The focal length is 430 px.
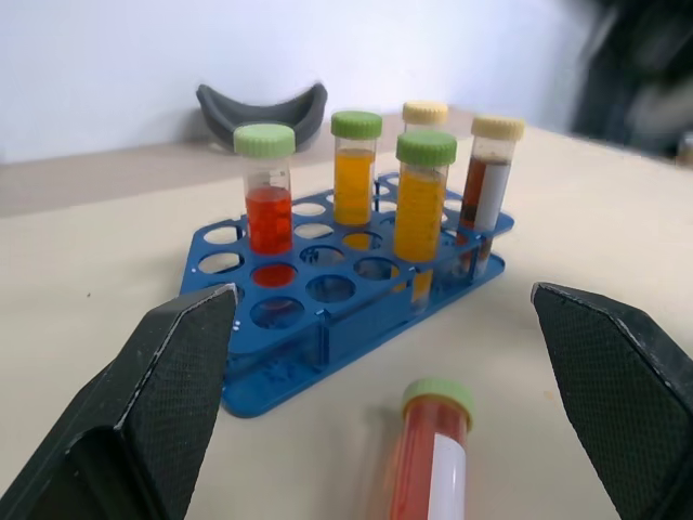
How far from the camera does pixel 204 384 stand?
3.16 inches

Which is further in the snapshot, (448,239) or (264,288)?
(448,239)

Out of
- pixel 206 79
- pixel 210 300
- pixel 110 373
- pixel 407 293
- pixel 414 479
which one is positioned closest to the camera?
pixel 110 373

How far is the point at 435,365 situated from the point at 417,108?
183 mm

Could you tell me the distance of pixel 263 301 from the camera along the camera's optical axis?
0.777ft

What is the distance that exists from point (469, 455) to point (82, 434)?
189 mm

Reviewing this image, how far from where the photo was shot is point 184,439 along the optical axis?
71 mm

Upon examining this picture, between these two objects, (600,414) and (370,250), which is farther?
(370,250)

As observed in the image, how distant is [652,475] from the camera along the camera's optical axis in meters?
0.06

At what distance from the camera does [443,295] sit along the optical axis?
12.22 inches

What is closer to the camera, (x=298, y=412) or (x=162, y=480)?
(x=162, y=480)

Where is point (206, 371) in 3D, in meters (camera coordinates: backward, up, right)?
(-0.081, -0.021, -0.026)

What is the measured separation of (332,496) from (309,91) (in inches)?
22.59

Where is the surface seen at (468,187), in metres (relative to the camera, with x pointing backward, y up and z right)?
(-0.308, 0.053, 0.088)

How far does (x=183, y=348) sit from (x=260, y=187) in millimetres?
197

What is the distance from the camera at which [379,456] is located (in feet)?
0.67

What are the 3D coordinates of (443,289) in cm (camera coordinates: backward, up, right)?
(-31.3, -2.1, 7.1)

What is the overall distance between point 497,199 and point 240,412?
0.22 metres

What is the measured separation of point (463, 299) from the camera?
317 mm

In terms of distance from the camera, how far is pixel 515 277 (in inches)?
13.44

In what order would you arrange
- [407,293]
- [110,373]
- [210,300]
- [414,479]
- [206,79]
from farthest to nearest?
[206,79]
[407,293]
[414,479]
[210,300]
[110,373]

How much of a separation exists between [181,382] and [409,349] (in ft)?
0.70

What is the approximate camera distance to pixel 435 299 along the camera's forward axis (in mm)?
306
